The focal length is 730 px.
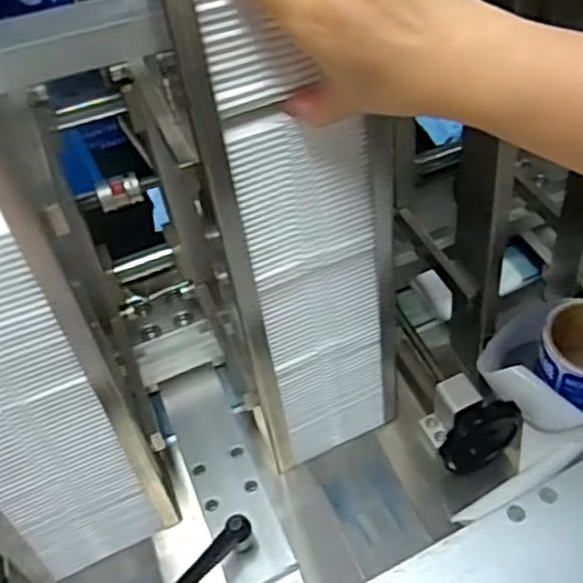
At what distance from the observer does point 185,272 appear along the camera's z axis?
0.632 metres

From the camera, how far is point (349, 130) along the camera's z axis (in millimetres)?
430

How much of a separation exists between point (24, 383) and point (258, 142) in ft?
0.660

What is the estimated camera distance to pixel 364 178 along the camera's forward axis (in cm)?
45.5

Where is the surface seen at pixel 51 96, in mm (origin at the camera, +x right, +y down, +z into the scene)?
(-156, -130, 491)

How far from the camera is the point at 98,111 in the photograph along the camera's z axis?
50.9cm

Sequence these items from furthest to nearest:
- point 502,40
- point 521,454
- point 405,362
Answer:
point 405,362, point 521,454, point 502,40

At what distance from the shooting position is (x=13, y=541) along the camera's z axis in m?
0.557

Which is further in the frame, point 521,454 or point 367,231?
point 521,454

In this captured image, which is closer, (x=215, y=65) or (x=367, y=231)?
(x=215, y=65)

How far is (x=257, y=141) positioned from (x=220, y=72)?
5.1 cm

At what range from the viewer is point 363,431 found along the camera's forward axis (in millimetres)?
650

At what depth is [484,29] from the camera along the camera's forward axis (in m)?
0.314

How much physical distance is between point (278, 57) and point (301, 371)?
0.264 metres

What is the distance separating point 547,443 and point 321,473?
0.655 feet

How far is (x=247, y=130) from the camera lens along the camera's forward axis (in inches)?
15.84

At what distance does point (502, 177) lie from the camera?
0.506 metres

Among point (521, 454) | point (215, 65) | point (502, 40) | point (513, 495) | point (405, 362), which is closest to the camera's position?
point (502, 40)

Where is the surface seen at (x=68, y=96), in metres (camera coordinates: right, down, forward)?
(-0.146, -0.132, 0.496)

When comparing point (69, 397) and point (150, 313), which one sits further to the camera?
point (150, 313)

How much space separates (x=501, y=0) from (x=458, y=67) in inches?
4.77

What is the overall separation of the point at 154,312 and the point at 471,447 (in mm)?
311

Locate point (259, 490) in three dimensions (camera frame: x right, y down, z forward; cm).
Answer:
(-2.1, 15.2, 59.3)
